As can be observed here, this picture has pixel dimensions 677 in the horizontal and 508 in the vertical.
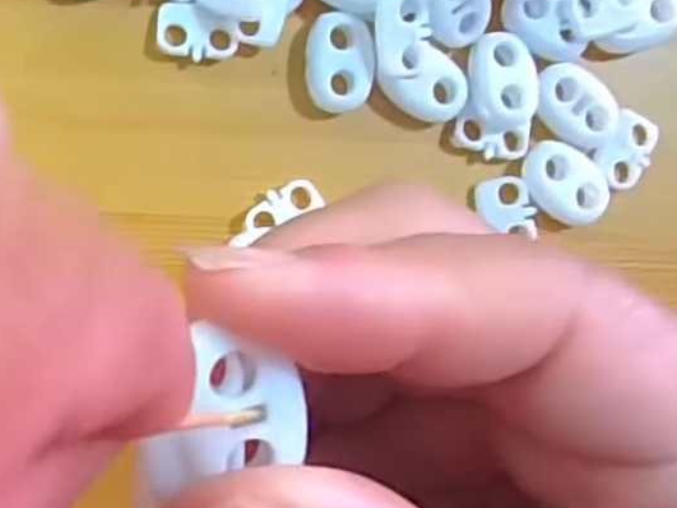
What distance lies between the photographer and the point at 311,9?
0.204m

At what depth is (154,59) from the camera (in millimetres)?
195

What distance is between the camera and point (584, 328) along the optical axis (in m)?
0.105

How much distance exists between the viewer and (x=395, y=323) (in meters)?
0.097

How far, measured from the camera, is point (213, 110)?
7.84 inches

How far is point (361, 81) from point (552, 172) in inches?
1.99

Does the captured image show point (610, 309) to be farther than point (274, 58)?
No

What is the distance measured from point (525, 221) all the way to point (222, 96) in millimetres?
77

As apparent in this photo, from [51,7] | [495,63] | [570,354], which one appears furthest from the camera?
[495,63]

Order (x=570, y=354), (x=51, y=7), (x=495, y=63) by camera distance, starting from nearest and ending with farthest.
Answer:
1. (x=570, y=354)
2. (x=51, y=7)
3. (x=495, y=63)

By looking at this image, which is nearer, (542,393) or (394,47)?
(542,393)

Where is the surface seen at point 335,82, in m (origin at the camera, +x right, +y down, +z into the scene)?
(-0.001, -0.039, 0.206)

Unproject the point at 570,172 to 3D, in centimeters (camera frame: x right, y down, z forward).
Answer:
(5.3, -1.9, 22.0)

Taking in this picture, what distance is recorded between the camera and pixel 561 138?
0.222 metres

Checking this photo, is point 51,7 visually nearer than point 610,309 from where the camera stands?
No

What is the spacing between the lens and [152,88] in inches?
7.67

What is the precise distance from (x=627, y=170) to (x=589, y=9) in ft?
0.130

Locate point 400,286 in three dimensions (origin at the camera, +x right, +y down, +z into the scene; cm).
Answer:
(0.6, 0.3, 9.7)

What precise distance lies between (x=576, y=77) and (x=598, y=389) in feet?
0.424

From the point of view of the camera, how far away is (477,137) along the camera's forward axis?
0.218m

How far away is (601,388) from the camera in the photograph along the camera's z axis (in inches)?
4.17

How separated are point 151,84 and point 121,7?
0.061 feet
